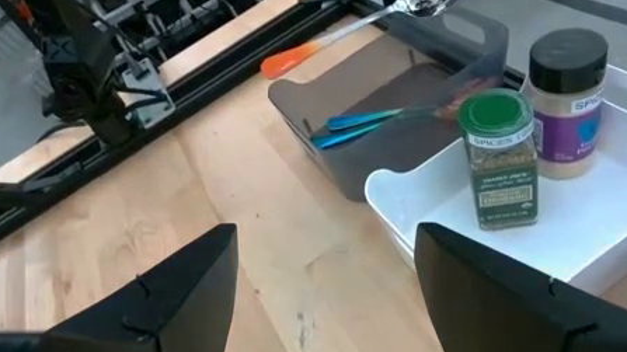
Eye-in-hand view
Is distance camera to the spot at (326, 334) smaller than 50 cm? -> yes
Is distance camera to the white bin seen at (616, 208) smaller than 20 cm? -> no
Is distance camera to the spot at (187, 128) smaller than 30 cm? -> no
